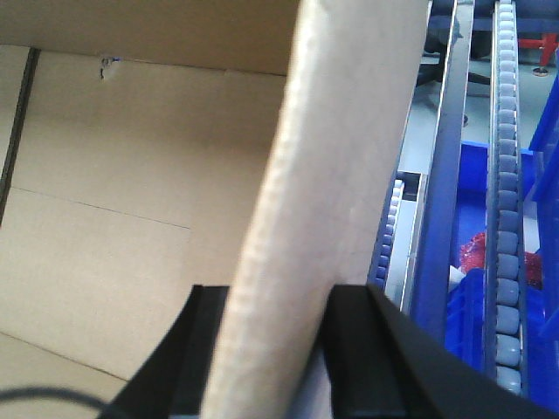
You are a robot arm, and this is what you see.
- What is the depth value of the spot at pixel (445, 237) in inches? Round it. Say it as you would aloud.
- nineteen inches
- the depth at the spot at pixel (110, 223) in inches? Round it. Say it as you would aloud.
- fifteen inches
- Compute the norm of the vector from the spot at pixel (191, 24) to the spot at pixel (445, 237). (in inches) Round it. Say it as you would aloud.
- fourteen inches
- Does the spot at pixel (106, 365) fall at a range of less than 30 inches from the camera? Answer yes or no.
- yes
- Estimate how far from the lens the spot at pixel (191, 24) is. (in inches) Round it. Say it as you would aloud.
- eleven inches
